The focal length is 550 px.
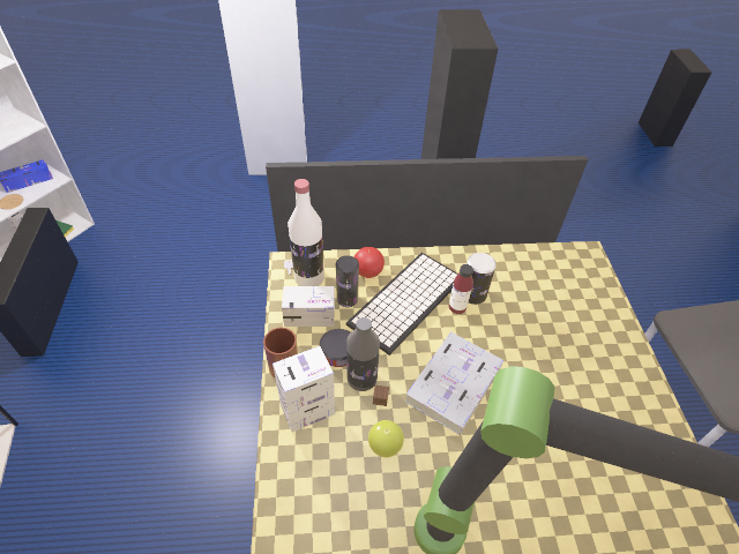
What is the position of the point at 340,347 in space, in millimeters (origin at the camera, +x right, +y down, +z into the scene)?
(-65, 156, 1213)

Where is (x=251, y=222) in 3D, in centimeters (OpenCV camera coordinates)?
(-59.2, -27.4, 276.3)

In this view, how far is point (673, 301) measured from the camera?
2.50 m

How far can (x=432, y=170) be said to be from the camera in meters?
1.56

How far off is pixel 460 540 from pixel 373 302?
55.9 centimetres

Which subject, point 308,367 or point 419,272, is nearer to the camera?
point 308,367

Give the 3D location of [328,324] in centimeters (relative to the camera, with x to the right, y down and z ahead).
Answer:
(-9.6, 11.2, 128.8)

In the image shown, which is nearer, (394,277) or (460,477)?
(460,477)

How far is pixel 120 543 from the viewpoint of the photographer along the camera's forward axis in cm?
177.3

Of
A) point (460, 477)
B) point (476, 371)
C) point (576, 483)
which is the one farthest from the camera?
point (476, 371)

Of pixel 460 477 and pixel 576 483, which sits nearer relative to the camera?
pixel 460 477

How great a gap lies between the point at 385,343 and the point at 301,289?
0.23m

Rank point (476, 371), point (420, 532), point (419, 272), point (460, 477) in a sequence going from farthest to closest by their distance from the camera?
point (419, 272) > point (476, 371) > point (420, 532) > point (460, 477)

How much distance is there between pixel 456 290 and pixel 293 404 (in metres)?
0.46

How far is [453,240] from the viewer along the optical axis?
178.8 centimetres

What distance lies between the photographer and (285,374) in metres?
1.02

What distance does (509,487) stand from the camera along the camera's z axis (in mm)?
1056

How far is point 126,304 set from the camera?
7.890ft

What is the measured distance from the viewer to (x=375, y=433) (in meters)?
1.06

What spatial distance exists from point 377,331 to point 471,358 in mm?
221

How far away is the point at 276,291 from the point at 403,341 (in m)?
0.34

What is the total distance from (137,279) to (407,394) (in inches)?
69.82

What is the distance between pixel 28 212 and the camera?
2271 millimetres
